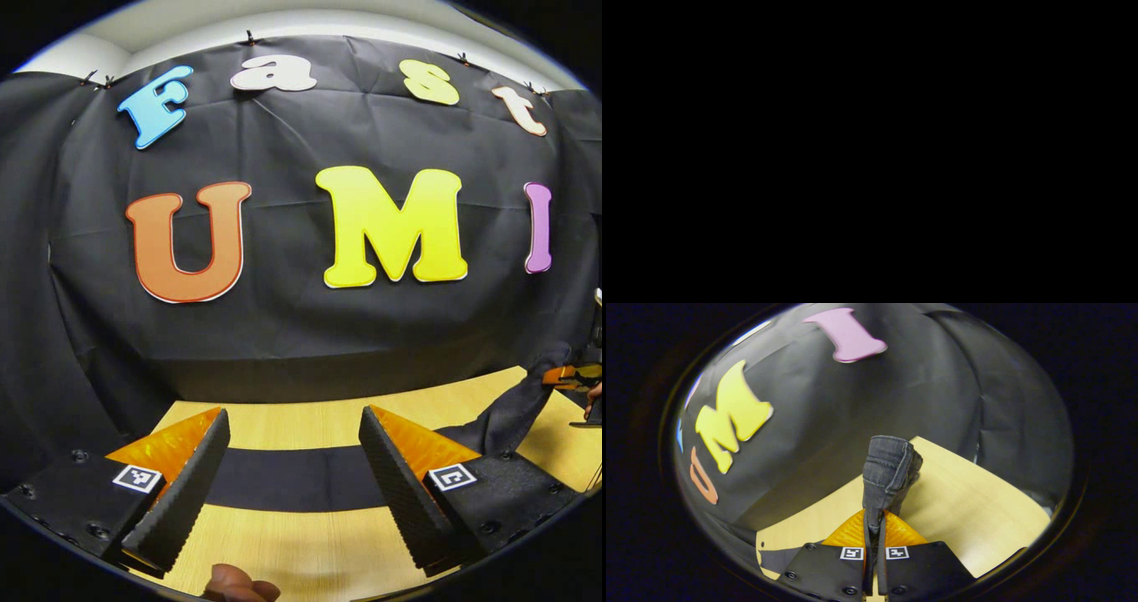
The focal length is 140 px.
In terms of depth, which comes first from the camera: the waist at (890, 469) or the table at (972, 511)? The waist.
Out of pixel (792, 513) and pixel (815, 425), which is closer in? Pixel (815, 425).
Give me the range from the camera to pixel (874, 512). 11.7 centimeters.
